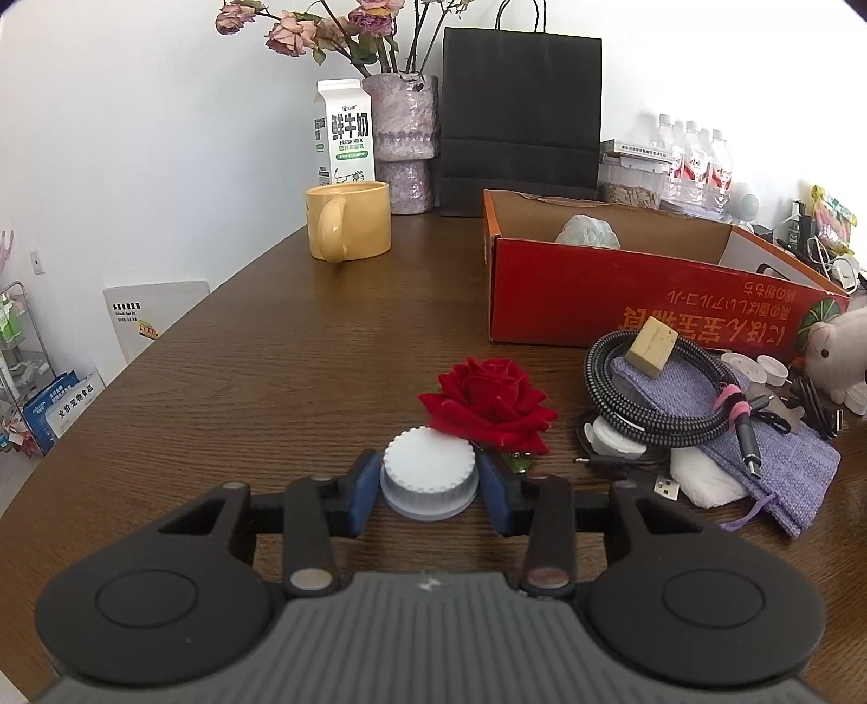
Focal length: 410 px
From the camera's view, does the box seen at x=549, y=292 sit to the right or to the left of the milk carton seen at x=344, y=138?

Right

Locate the milk carton seen at x=344, y=138 first; is the red rose on its left or right side in the image?

Right

If the ridged white plastic cap seen at x=428, y=480 had to go to where the milk carton seen at x=344, y=138 is, what would the move be in the camera's left/right, up/down and forward/back directions? A rough figure will do.

Left 5 in; up 15 in; forward 15 in

Is the red rose too wide to fit in the gripper, which opens to 1 in?

Yep

If someone dragged the milk carton seen at x=344, y=138 to the red rose, would that drag bring the object closer to the camera or farther from it?

Closer

